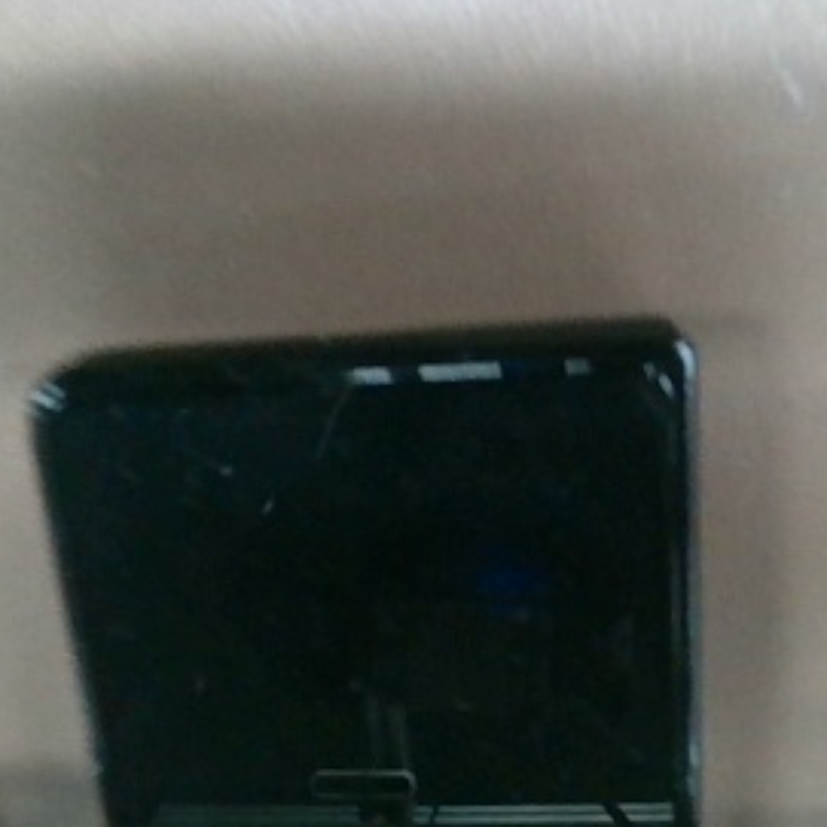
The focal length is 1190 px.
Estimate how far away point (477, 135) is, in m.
0.126
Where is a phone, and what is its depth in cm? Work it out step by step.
Position in the image: (376, 572)
Opposite edges: (97, 763), (692, 754)
Size in pixels = sqrt((692 - 97)^2 + (763 - 754)^2) = 595 px
Physical size: about 6.5 cm
Distance from the camera = focal length * physical size / size in pixels = 1190 * 6.5 / 595 = 13.0 cm
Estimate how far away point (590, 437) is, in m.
0.116
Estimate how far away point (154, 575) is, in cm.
12.2
